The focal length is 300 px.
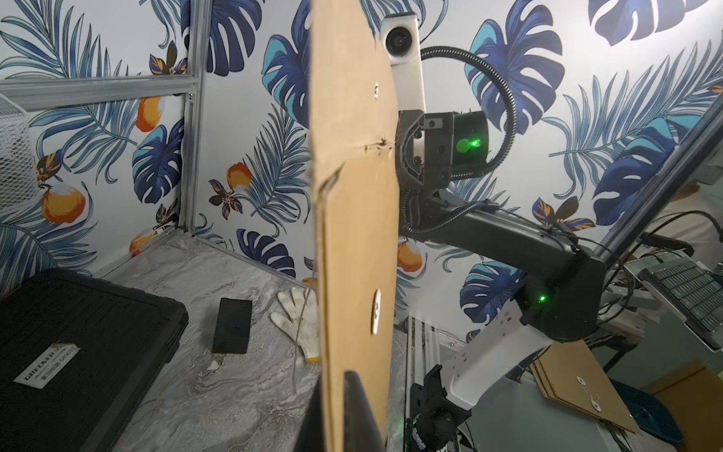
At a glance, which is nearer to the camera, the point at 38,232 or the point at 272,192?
the point at 38,232

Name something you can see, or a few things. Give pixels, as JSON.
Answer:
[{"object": "bag", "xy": [355, 227]}]

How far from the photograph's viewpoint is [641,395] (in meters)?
1.142

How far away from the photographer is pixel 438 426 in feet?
1.796

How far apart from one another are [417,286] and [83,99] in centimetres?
80.7

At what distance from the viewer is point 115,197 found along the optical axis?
639 mm

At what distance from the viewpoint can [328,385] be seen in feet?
0.219

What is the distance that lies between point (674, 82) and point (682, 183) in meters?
0.171

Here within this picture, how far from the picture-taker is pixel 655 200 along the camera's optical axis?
2.018ft

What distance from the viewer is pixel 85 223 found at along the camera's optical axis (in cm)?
58.7

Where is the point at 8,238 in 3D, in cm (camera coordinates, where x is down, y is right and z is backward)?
(2.1, -59.5, -46.0)

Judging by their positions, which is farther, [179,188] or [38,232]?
[179,188]

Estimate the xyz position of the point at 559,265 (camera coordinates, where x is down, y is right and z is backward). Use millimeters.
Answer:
(47, 255, -407)

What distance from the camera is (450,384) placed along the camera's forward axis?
1.760 feet

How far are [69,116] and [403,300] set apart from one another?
0.830m

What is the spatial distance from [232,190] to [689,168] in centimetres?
100.0

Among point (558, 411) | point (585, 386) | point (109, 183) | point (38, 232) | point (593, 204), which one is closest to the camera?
point (38, 232)

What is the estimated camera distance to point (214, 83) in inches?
28.55
